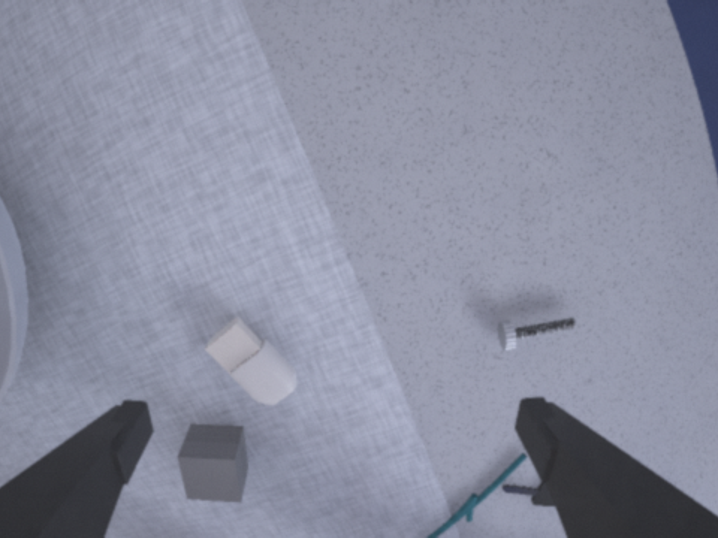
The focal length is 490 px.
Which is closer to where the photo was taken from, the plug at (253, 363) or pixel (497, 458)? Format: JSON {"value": "plug at (253, 363)"}
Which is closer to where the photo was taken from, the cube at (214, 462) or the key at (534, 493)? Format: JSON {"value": "cube"}
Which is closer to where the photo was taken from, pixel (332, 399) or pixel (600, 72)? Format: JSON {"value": "pixel (600, 72)"}
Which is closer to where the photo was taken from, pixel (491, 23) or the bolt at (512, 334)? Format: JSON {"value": "pixel (491, 23)"}
